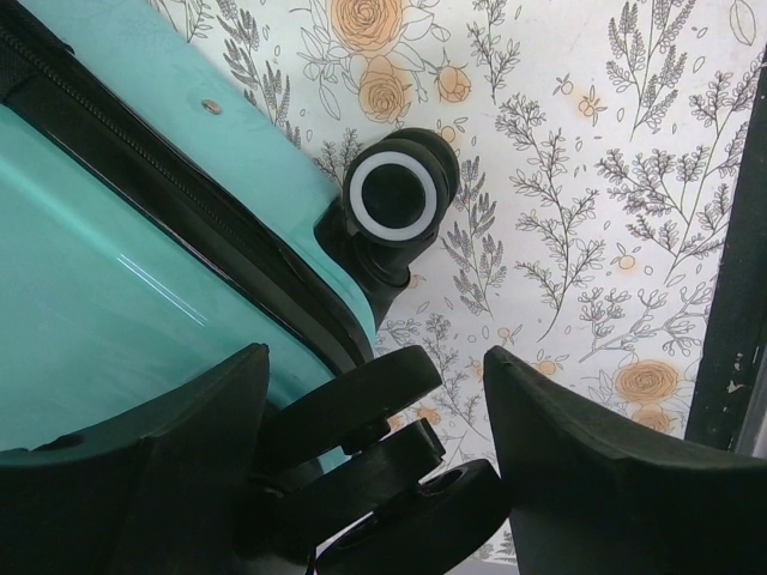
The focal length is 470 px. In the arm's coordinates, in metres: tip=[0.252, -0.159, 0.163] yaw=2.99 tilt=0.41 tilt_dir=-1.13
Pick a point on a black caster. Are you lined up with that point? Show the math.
Black caster: at (384, 461)
Spot straight below the gripper: (374, 352)
Offset right in the picture ≈ 0.014 m
Offset up in the picture ≈ -0.003 m
Picture right, in the arm's axes = (cos(yaw), sin(yaw)) = (cos(2.99), sin(2.99)) = (-0.989, 0.151)
Picture up, in the arm's axes = (-sin(yaw), cos(yaw)) = (-0.151, -0.989)
Move = offset right × picture right + offset up × picture up = 0.014 × (-0.989, 0.151) + (-0.003) × (-0.151, -0.989) = (-0.013, 0.005) m
New position = tip + move = (0.252, -0.159) + (-0.013, 0.005) = (0.239, -0.154) m
Length of the move = √((-0.013)² + 0.005²) = 0.014 m
Lined up (within 0.02 m)? 0.014 < 0.02, so yes
